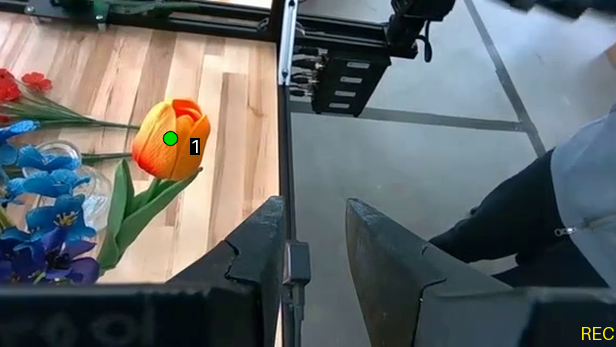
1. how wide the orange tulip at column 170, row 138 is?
around 33 mm
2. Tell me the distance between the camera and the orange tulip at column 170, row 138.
around 164 mm
